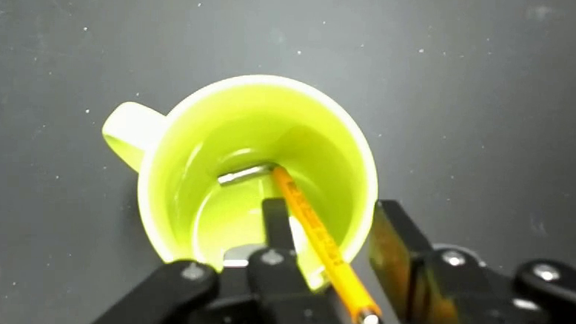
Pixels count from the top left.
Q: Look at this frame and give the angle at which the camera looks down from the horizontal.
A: 71 deg
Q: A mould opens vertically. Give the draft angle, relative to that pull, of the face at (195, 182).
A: 0 deg
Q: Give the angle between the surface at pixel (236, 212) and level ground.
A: 2 deg
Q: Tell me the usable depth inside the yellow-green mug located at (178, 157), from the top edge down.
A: 9.6 centimetres
